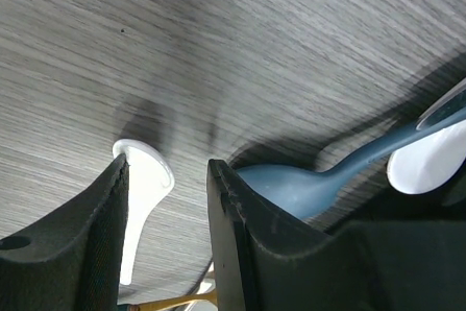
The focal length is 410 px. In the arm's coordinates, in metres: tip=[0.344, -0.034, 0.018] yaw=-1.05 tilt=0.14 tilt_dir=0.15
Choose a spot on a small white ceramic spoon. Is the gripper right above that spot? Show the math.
Small white ceramic spoon: pixel (150, 173)
Spot straight below the gripper: (170, 154)
Gap right in the picture ≈ -0.008 m
Gap up in the picture ≈ -0.008 m
Picture right, in the arm's axes = (cos(yaw), sin(yaw)) = (cos(-1.05), sin(-1.05)) = (0.498, -0.867)
Picture up, in the arm's axes = (-sin(yaw), cos(yaw)) = (0.867, 0.498)
Move = gap right × picture right + gap up × picture up = -0.008 × (0.498, -0.867) + (-0.008) × (0.867, 0.498) = (-0.011, 0.003) m
Target = tip + move = (0.344, -0.034) + (-0.011, 0.003) = (0.333, -0.031) m
Length of the move = √((-0.011)² + 0.003²) = 0.011 m
Lined up (within 0.02 m)? 0.011 < 0.02, so yes
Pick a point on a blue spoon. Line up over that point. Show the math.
Blue spoon: pixel (302, 192)
Spot straight below the gripper: (170, 154)
Gap right in the picture ≈ 0.047 m
Gap up in the picture ≈ -0.006 m
Picture right, in the arm's axes = (cos(yaw), sin(yaw)) = (cos(-1.05), sin(-1.05)) = (0.498, -0.867)
Picture up, in the arm's axes = (-sin(yaw), cos(yaw)) = (0.867, 0.498)
Move = gap right × picture right + gap up × picture up = 0.047 × (0.498, -0.867) + (-0.006) × (0.867, 0.498) = (0.018, -0.044) m
Target = tip + move = (0.344, -0.034) + (0.018, -0.044) = (0.362, -0.078) m
Length of the move = √(0.018² + (-0.044)²) = 0.048 m
Lined up to begin with (within 0.02 m)? 0.048 ≥ 0.02, so no
